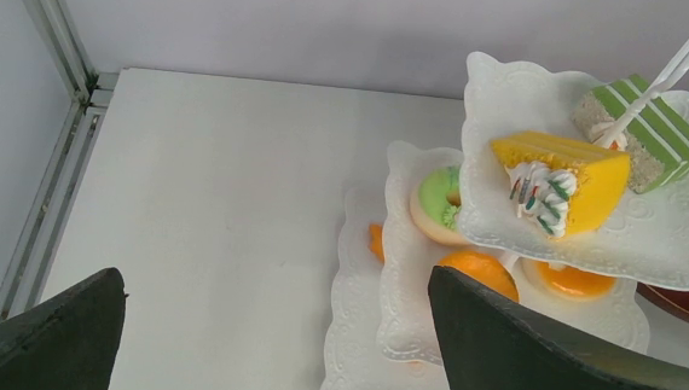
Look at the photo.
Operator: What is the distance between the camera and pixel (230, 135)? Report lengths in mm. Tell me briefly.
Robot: 616 mm from the camera.
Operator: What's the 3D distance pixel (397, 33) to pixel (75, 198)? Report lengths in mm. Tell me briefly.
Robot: About 408 mm, straight-line.
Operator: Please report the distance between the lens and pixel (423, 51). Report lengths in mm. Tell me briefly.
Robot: Roughly 628 mm.
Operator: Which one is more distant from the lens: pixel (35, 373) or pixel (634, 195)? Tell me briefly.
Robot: Pixel (634, 195) is more distant.
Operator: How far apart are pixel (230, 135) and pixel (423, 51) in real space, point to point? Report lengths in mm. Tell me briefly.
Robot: Estimated: 248 mm.
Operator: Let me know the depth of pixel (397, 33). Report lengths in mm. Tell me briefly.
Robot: About 605 mm from the camera.
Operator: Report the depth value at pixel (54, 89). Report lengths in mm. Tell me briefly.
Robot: About 616 mm.
